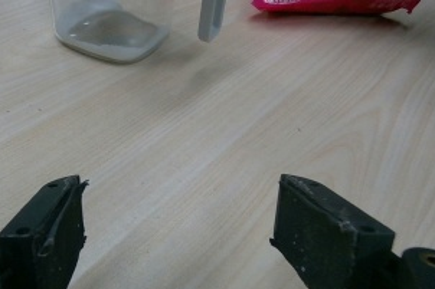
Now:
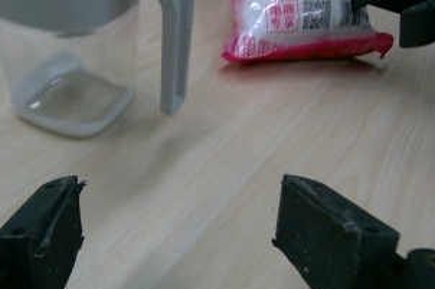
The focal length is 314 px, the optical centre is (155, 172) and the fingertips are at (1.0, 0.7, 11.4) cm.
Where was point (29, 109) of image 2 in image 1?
[71, 37]
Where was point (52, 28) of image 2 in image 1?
out of view
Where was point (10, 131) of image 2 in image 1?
[55, 54]
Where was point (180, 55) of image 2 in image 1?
out of view
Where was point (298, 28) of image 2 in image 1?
out of view
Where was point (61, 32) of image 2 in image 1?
out of view
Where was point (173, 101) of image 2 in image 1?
[210, 29]
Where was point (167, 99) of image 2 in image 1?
[205, 26]
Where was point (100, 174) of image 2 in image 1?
[138, 93]
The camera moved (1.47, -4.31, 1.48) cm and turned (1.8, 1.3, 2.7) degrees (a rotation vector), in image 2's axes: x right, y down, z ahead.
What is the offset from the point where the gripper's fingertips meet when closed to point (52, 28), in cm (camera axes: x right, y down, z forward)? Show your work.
Match in image 1: out of view, so can't triangulate
Depth by eye ~ 12.2 cm
Right of the camera = (x - centre x) * depth / focal length = (52 - 155) * 12.2 / 314 = -4.0 cm
Down from the camera = (y - centre y) * depth / focal length = (28 - 172) * 12.2 / 314 = -5.6 cm
Offset = (right, down, depth) - fingertips = (-4.0, -5.6, 12.2) - (1.0, 0.7, 11.4) = (-5.0, -6.3, 0.8) cm
Would closing now pinch that exact spot? no
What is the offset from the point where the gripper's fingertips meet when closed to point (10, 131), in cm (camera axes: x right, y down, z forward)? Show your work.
Match in image 1: (55, 54)
Lens distortion: small
With the camera's turn undone = (55, 54) rotated by (-1.8, -1.3, -2.7) degrees = (43, 69)
Shift in y = 69 - 131 = -62 px
Pixels from centre = 69 - 172 = -103 px
Depth = (focal length * move down - pixels from centre * move ahead) / shift = (314 * (-4.31) - (-103) * 1.48) / (-62) = (-1353.34 - (-152.44)) / (-62) = -1200.9 / (-62) = 19.4 cm
Right of the camera = (x - centre x) * depth / focal length = (10 - 155) * 19.4 / 314 = -9.0 cm
Down from the camera = (y - centre y) * depth / focal length = (131 - 172) * 19.4 / 314 = -2.5 cm
Offset = (right, down, depth) - fingertips = (-9.0, -2.5, 19.4) - (1.0, 0.7, 11.4) = (-10.0, -3.2, 8.0) cm
Would closing now pinch that exact spot? no
